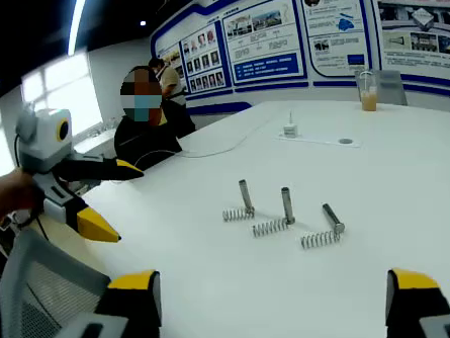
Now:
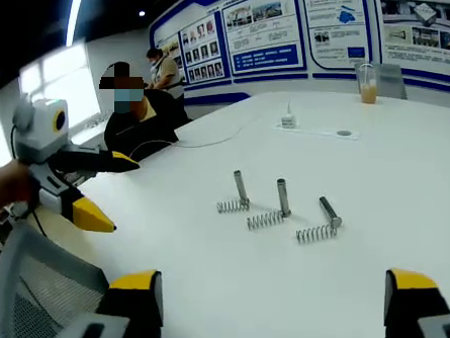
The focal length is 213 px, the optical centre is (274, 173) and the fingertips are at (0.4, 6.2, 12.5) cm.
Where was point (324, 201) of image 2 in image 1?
[327, 208]
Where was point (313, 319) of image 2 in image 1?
[317, 321]
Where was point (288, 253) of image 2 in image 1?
[291, 258]
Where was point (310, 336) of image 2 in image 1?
[314, 337]
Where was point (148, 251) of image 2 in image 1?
[153, 258]
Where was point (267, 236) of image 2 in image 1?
[271, 242]
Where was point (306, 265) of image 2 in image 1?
[309, 270]
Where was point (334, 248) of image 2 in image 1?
[337, 252]
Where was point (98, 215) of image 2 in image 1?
[103, 225]
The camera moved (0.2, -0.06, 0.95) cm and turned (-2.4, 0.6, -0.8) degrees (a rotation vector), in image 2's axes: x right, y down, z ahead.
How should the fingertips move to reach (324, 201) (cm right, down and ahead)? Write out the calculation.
Same point in image 1: (327, 208)
Lens distortion: small
With the camera's turn undone = (327, 208) rotated by (2.4, -0.6, 0.8) degrees = (324, 200)
Parallax in y = 200 − 201 = -1 px, too small to triangulate
Estimated depth ≈ 30.6 cm
Right of the camera ≈ 7.4 cm
Down from the camera ≈ 4.1 cm
Offset = (right, down, depth) − fingertips = (7.4, 4.1, 30.6) − (0.4, 6.2, 12.5) = (7.0, -2.1, 18.1) cm
Would the fingertips close on that exact spot? no
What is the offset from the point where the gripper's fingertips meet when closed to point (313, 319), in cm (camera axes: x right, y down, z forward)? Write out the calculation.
Same point in image 1: (317, 321)
Lens distortion: too large to triangulate
Estimated depth ≈ 16.8 cm
Right of the camera ≈ 3.8 cm
Down from the camera ≈ 14.1 cm
Offset = (right, down, depth) − fingertips = (3.8, 14.1, 16.8) − (0.4, 6.2, 12.5) = (3.4, 7.9, 4.3) cm
Would the fingertips close on that exact spot? no
